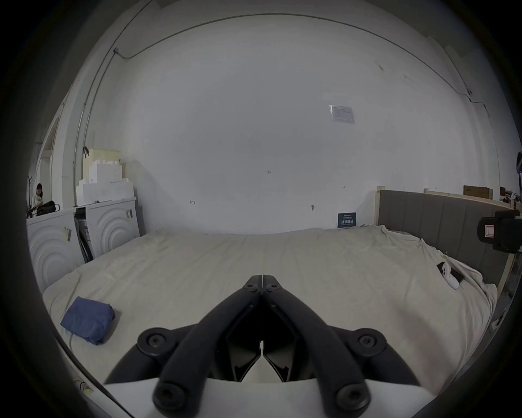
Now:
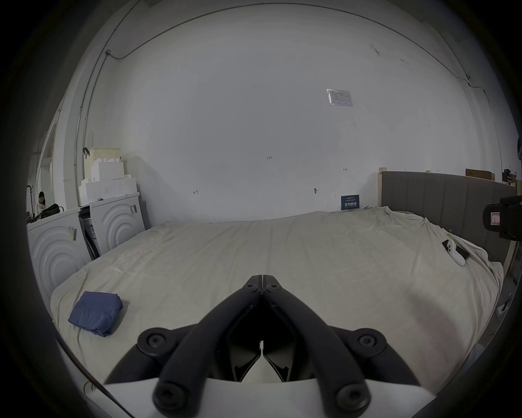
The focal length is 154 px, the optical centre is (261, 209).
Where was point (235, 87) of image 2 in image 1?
[239, 98]
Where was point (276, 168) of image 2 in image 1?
[275, 183]
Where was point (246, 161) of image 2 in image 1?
[245, 174]
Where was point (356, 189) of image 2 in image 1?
[353, 207]
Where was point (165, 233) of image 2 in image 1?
[160, 241]
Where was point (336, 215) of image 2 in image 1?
[332, 233]
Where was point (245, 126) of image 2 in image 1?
[246, 138]
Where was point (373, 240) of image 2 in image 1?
[368, 262]
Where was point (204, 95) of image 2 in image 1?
[207, 104]
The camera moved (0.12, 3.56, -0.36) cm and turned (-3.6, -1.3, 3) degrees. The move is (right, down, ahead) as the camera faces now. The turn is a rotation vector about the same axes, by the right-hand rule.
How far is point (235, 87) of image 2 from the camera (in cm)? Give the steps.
In image 1: (239, 98)
Lens distortion: too large to triangulate
Estimated depth ≈ 102.1 cm
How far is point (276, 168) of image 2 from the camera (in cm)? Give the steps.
In image 1: (275, 183)
Lens distortion: small
Corrected for the turn = (275, 183) rotated by (3.6, 1.3, -3) degrees = (277, 172)
Disparity in y = 172 − 168 = 4 px, too small to triangulate
Estimated depth ≈ 115.0 cm
